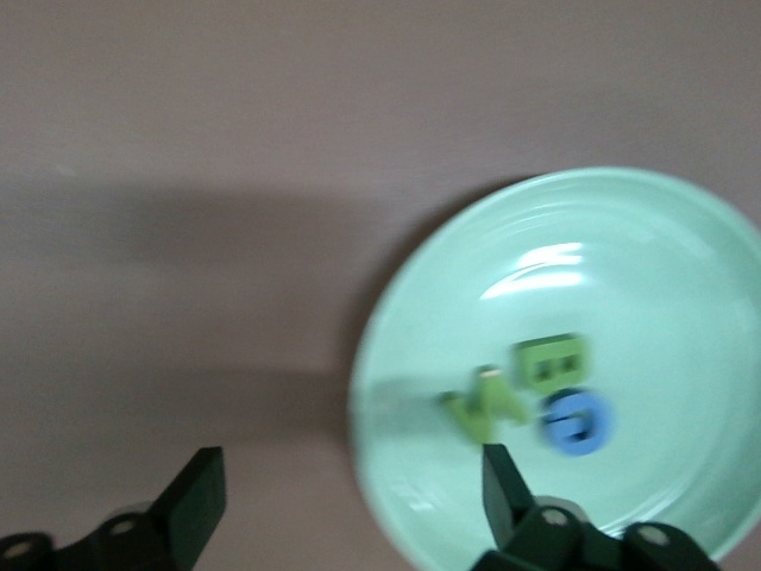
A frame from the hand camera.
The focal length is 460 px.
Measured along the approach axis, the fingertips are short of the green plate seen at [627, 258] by 0.047 metres.
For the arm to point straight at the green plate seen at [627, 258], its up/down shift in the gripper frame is 0.067 metres up.
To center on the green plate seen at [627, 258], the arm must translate right.
